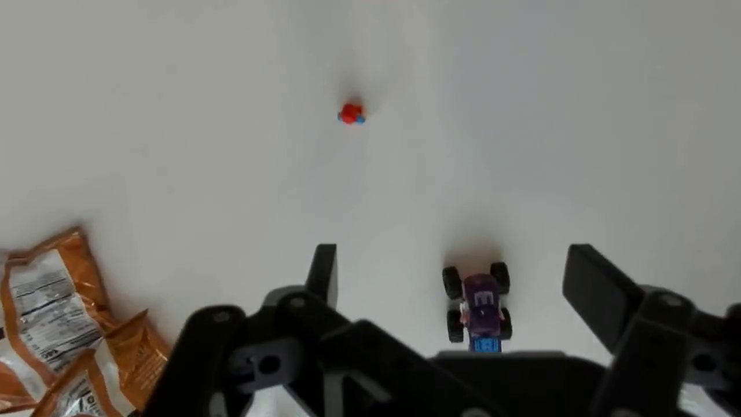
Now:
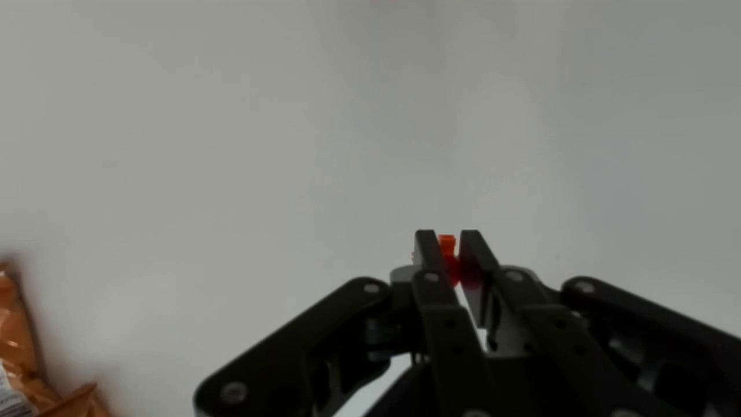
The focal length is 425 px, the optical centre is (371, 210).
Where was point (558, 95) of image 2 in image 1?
[449, 74]
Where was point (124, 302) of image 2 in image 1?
[162, 248]
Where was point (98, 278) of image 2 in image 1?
[142, 232]
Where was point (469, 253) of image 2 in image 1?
on the gripper
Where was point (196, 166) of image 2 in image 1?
[205, 145]
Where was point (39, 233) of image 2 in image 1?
[99, 203]
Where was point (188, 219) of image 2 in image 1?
[203, 184]
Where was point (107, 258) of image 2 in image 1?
[148, 217]
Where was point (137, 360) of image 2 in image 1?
[174, 291]
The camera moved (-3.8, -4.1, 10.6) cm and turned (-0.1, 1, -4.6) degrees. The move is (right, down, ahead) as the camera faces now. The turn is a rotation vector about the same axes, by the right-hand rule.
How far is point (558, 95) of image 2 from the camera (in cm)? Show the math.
Same point in image 1: (449, 74)
Lens distortion: small
With the camera's turn undone = (449, 74) rotated by (0.1, -1, 4.6) degrees = (452, 80)
Disparity in x = 452 - 558 = -106 px
Pixels from centre = 452 - 371 = 81 px
Depth = (focal length · move right - pixels from centre · move ahead) / disparity = (425 · (-3.8) - 81 · 10.6) / (-106) = (-1615 - 858.6) / (-106) = -2473.6 / (-106) = 23.3 cm
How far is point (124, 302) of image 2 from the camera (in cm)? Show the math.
Same point in image 1: (162, 248)
Lens distortion: small
With the camera's turn undone = (162, 248) rotated by (0.1, -1, 4.6) degrees = (150, 230)
Disparity in y = 230 - 302 = -72 px
Pixels from centre = 230 - 210 = 20 px
Depth = (focal length · move down - pixels from centre · move ahead) / disparity = (425 · (-4.1) - 20 · 10.6) / (-72) = (-1742.5 - 212) / (-72) = -1954.5 / (-72) = 27.1 cm
